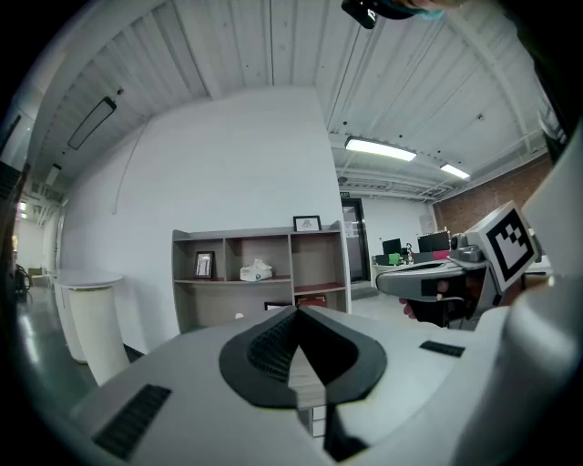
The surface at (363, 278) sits 125in from the camera.
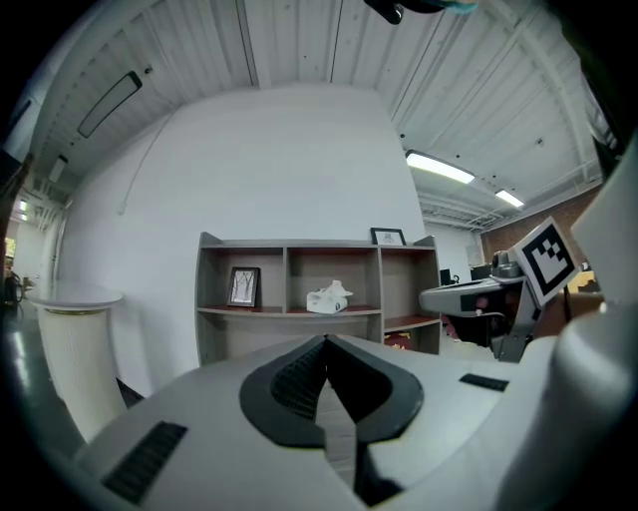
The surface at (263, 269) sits 22in from the camera.
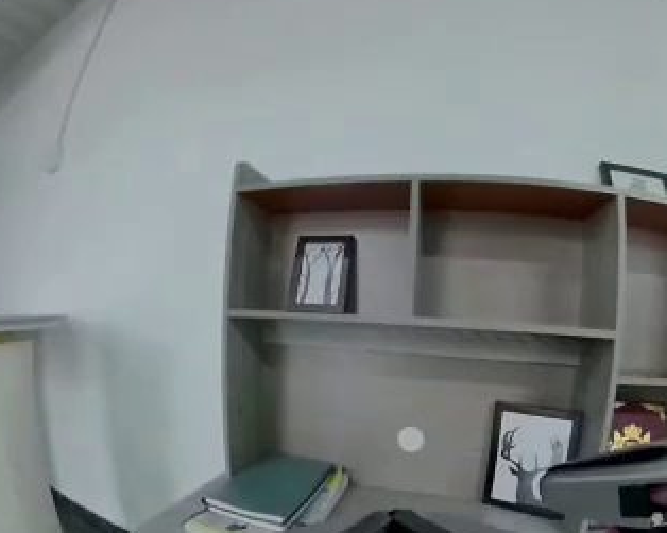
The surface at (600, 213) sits 17in from the camera.
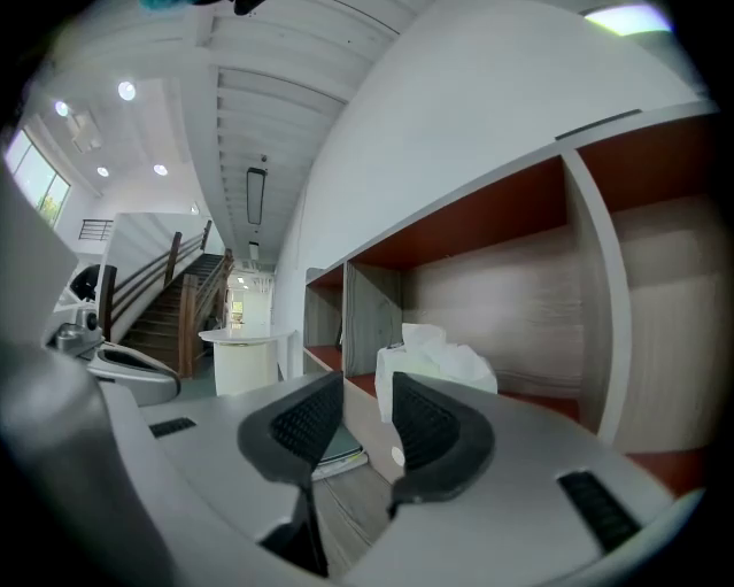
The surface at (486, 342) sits 8in from the camera.
